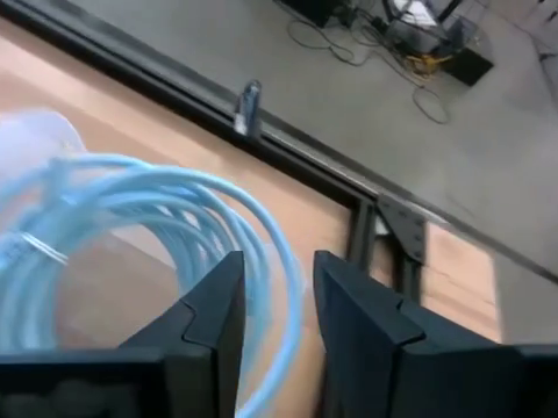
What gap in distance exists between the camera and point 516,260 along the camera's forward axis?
2265mm

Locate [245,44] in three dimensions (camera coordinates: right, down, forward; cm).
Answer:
(-19.1, -93.5, 215.2)

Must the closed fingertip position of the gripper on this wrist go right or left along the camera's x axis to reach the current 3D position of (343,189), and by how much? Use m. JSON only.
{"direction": "right", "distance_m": 0.061}

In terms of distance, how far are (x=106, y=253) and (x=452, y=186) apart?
7.798ft

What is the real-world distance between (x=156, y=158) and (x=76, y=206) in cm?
11.5

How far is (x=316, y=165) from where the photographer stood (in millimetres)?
379

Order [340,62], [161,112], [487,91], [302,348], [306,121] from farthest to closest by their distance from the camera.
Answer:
[487,91], [340,62], [306,121], [161,112], [302,348]

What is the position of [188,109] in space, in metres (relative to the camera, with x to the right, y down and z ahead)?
(-0.083, -0.092, 0.345)

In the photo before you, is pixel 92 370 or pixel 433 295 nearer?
pixel 92 370

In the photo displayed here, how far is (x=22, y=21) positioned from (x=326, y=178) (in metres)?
0.313

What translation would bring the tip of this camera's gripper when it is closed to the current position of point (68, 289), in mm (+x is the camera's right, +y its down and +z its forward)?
(-137, 34, 124)

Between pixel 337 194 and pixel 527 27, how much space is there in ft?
16.865

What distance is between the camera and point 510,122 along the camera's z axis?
3.143 metres

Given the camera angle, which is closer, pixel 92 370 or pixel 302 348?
pixel 92 370

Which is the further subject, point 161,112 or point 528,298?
point 528,298

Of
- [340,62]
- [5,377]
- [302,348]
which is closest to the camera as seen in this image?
[5,377]

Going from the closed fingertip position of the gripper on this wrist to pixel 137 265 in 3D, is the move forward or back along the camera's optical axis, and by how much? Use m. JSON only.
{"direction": "forward", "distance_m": 0.153}

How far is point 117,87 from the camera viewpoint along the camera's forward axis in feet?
1.093

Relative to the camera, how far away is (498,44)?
3.848 m

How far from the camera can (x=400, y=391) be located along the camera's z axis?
63 millimetres

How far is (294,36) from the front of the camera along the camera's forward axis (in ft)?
7.949

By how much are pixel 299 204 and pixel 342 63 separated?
7.808 feet

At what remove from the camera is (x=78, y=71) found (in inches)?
12.79

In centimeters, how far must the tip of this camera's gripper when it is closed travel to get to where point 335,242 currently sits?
24.6

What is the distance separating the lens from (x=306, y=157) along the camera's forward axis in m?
0.374

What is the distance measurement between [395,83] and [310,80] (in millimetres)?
764

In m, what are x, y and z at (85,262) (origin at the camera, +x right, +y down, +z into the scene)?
(-0.130, 0.036, 0.247)
